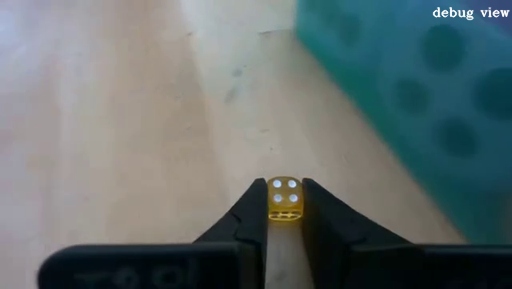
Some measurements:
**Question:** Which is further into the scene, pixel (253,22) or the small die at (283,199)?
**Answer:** pixel (253,22)

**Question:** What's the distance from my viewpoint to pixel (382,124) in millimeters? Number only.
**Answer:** 132

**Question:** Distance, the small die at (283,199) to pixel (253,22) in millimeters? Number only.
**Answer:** 136

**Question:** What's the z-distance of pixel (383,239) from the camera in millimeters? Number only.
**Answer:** 62

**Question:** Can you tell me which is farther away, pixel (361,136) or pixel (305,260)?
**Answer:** pixel (361,136)

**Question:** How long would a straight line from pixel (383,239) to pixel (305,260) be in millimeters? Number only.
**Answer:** 46

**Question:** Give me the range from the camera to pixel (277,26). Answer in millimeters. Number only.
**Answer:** 185

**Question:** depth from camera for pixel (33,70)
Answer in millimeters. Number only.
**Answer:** 151

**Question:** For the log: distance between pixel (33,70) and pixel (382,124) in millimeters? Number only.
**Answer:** 193

